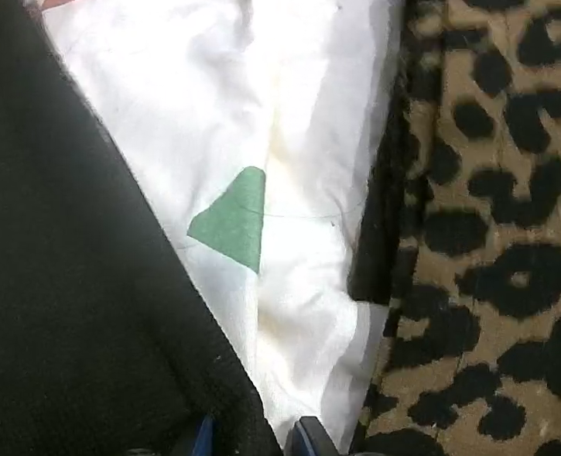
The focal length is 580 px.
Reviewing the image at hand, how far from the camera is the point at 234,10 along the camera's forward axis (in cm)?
28.1

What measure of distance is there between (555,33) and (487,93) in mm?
33

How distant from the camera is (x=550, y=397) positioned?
13.4 cm

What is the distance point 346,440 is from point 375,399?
0.67 inches

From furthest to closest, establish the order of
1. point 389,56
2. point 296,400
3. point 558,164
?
point 389,56, point 296,400, point 558,164

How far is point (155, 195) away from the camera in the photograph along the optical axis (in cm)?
21.3

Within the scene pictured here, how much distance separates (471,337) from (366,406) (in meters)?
0.03

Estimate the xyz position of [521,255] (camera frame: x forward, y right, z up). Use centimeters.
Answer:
(14.5, 6.4, -0.6)

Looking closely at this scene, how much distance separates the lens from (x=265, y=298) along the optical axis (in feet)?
0.60

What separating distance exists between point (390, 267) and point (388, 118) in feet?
0.24

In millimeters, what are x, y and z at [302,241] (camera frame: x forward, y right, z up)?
(196, 7, -4)

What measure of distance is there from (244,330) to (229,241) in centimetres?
3.4

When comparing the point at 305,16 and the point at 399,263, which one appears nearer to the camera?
the point at 399,263

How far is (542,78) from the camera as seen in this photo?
0.482ft

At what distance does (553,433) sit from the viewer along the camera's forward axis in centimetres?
13.0

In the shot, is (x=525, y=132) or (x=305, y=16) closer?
(x=525, y=132)

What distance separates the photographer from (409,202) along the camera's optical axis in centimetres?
16.1

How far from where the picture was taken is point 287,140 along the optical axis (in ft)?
0.74

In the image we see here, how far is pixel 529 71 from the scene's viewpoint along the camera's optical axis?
0.15 metres

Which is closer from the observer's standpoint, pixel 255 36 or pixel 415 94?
pixel 415 94

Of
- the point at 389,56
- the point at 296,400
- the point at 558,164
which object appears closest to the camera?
the point at 558,164

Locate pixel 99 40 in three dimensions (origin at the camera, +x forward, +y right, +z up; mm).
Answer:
(291, -97, 104)

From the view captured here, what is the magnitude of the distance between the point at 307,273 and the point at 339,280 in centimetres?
1.1
